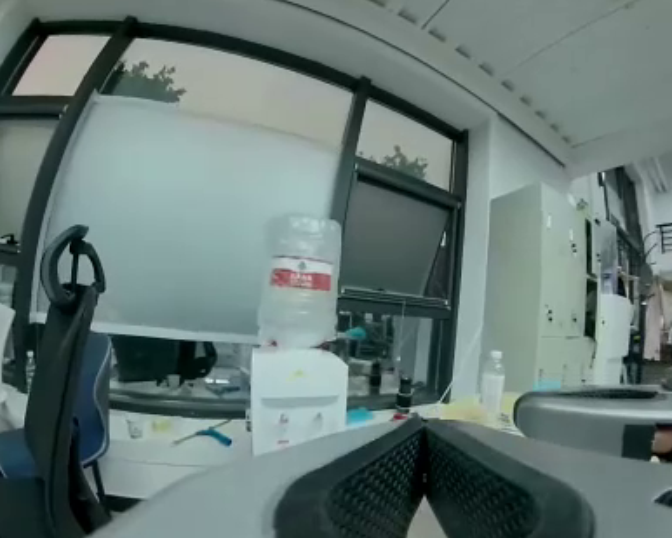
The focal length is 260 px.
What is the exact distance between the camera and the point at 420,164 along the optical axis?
1.81m

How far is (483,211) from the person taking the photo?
61.84 inches

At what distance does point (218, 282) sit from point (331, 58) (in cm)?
152.7

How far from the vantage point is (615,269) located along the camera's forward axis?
4.215 ft

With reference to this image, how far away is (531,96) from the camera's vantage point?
1.54 m

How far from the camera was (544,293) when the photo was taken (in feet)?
3.44

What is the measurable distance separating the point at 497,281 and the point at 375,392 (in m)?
1.13

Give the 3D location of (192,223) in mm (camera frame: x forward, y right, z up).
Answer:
(1385, -758, 236)

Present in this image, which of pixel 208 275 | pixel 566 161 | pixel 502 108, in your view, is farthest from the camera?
pixel 566 161

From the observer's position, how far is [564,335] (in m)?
1.08

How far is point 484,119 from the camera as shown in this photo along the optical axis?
1659mm

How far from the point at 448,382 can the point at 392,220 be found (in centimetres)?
120.2

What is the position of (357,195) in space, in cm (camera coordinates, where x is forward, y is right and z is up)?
(164.3, 12.5, 46.1)

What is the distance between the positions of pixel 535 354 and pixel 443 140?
1.75 meters

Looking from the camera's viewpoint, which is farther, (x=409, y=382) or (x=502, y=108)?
(x=502, y=108)

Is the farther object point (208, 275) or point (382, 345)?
point (382, 345)

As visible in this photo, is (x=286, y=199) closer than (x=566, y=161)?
Yes

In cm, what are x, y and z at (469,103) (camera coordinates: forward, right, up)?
(156.4, 87.9, 123.3)

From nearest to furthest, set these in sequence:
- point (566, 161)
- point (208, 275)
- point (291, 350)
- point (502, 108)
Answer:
1. point (291, 350)
2. point (208, 275)
3. point (502, 108)
4. point (566, 161)

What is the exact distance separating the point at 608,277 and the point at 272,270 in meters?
2.14

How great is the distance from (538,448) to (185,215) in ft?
5.29

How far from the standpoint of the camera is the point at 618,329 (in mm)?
1148

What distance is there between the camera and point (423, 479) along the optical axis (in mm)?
85
